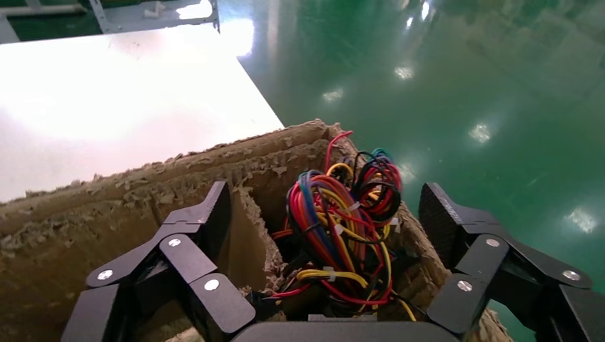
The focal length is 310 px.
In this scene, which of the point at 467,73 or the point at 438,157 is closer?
the point at 438,157

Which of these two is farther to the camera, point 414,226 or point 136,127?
point 136,127

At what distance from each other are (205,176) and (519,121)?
190.9 centimetres

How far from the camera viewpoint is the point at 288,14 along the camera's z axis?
2272 mm

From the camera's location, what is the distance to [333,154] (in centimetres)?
24.0

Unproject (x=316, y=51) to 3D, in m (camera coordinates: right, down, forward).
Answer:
(0.075, -0.788, 1.989)

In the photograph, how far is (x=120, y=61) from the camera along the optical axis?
2.404 feet

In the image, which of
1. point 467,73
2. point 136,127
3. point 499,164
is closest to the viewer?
point 136,127

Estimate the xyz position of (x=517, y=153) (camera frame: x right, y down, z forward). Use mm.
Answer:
(1035, -102, 1500)

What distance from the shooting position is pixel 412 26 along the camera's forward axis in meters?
2.317

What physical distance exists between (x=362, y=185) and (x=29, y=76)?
2.677ft

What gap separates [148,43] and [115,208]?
74.8cm

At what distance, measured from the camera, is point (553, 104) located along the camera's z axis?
1.776 m

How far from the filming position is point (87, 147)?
0.560 metres

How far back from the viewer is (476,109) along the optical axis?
5.585 ft

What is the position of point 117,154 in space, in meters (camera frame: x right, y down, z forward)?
(-0.337, -0.036, 0.556)

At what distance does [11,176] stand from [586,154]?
2.145 m

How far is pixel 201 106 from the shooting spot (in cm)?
65.7

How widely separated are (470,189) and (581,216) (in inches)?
18.01

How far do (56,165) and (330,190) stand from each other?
0.568m

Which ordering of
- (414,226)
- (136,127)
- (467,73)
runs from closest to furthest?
(414,226), (136,127), (467,73)

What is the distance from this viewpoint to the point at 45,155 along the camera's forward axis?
54.0cm

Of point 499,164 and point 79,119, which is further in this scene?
point 499,164
